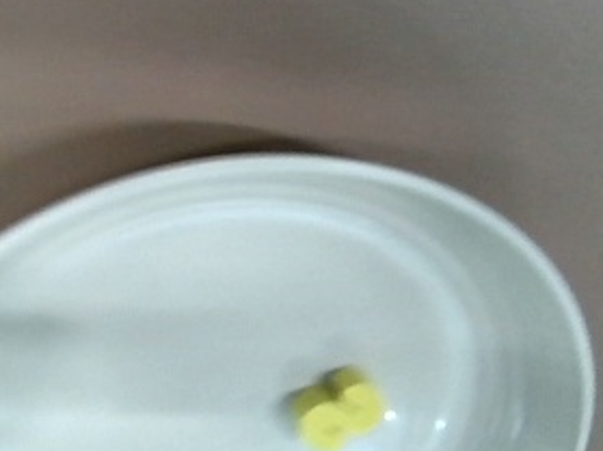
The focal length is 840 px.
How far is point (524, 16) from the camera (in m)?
0.196
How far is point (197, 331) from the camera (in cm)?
21.8
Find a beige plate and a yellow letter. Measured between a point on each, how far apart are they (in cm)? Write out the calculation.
Beige plate: at (59, 344), depth ≈ 21.1 cm
Yellow letter: at (340, 406), depth ≈ 23.1 cm
Difference in the image plane ≈ 7.7 cm
Depth difference = 23.1 - 21.1 = 2.0 cm
Distance = sqrt(difference in the image plane^2 + depth difference^2) = sqrt(7.7^2 + 2.0^2) = 8.0 cm
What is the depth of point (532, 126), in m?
0.211
